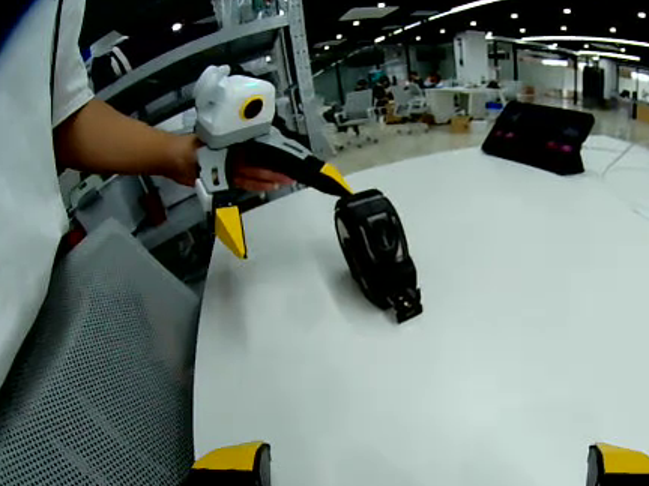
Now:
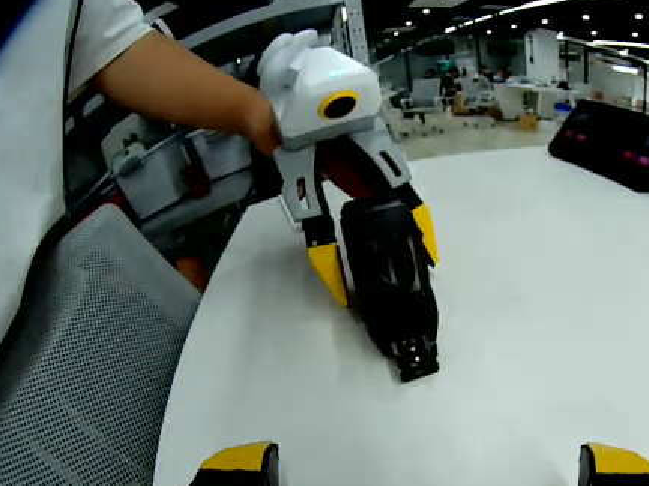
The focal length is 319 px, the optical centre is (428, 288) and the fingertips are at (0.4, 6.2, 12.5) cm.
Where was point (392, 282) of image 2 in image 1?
[386, 249]
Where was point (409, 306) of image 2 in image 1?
[399, 267]
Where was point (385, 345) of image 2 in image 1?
[381, 300]
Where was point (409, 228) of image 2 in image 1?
[391, 211]
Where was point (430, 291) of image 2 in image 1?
[410, 260]
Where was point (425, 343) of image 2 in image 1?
[410, 293]
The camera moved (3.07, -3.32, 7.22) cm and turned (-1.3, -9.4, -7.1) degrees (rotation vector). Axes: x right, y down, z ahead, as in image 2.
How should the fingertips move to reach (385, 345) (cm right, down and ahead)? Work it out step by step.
Match in image 1: (381, 300)
Lens distortion: small
With the camera's turn undone = (381, 300) rotated by (1.3, 9.4, 7.1) degrees = (433, 290)
Shift in y = 290 - 345 = -55 px
Pixels from centre = 290 - 288 = 2 px
Depth = (focal length · move down - pixels from centre · move ahead) / shift = (319 · (-3.32) - 2 · 7.22) / (-55) = (-1059.08 - 14.44) / (-55) = -1073.52 / (-55) = 19.5 cm
Right of the camera = (x - centre x) · depth / focal length = (385 - 428) · 19.5 / 319 = -2.6 cm
Down from the camera = (y - centre y) · depth / focal length = (345 - 288) · 19.5 / 319 = 3.5 cm
From the fingertips = (right, down, depth) - fingertips = (-2.6, 3.5, 19.5) - (0.4, 6.2, 12.5) = (-3.0, -2.7, 7.0) cm
Between the fingers? no
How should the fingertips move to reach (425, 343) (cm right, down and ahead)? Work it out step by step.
Match in image 1: (410, 293)
Lens distortion: small
With the camera's turn undone = (410, 293) rotated by (1.3, 9.4, 7.1) degrees = (462, 287)
Shift in y = 287 - 343 = -56 px
Pixels from centre = 287 - 288 = -1 px
Depth = (focal length · move down - pixels from centre · move ahead) / shift = (319 · (-3.32) - (-1) · 7.22) / (-56) = (-1059.08 - (-7.22)) / (-56) = -1051.86 / (-56) = 18.8 cm
Right of the camera = (x - centre x) · depth / focal length = (425 - 428) · 18.8 / 319 = -0.2 cm
Down from the camera = (y - centre y) · depth / focal length = (343 - 288) · 18.8 / 319 = 3.2 cm
From the fingertips = (right, down, depth) - fingertips = (-0.2, 3.2, 18.8) - (0.4, 6.2, 12.5) = (-0.6, -3.0, 6.3) cm
Between the fingers? no
